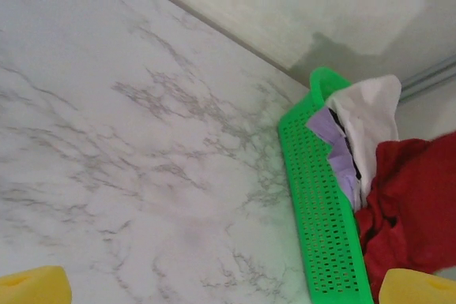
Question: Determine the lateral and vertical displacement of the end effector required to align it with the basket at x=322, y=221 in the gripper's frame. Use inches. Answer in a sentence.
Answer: To line the gripper up with the basket at x=322, y=221 in its own frame, it should move 4.8 inches right and 6.2 inches down.

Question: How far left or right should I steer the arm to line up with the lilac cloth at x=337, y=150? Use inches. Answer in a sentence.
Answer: The arm's lateral step to align the jaws with the lilac cloth at x=337, y=150 is 5.2 inches right.

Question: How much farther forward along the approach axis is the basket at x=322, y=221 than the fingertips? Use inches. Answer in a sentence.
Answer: For the fingertips to be even with the basket at x=322, y=221, the arm must advance 10.0 inches.

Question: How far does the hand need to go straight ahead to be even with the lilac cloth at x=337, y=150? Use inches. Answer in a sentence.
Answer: Looking down the gripper's axis, the fingertips are behind the lilac cloth at x=337, y=150 by 10.9 inches.

